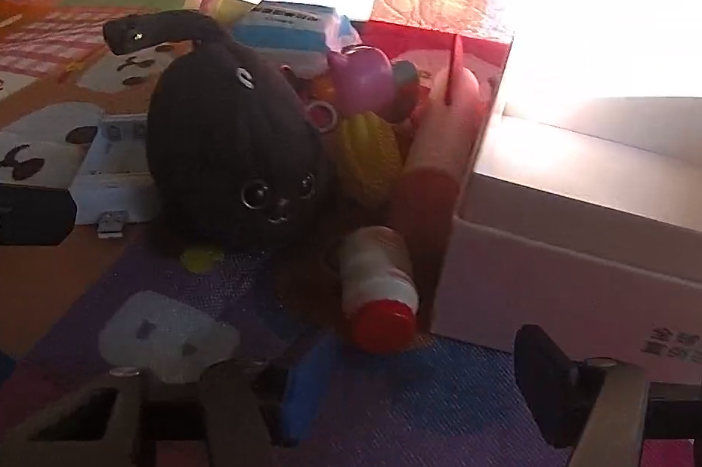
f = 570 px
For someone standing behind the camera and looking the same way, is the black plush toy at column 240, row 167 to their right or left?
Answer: left
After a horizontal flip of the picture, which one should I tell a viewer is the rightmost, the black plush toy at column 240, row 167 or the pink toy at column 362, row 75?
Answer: the black plush toy
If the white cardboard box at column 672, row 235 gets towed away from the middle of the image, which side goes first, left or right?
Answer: right
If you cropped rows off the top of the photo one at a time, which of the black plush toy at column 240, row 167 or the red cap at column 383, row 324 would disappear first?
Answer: the black plush toy
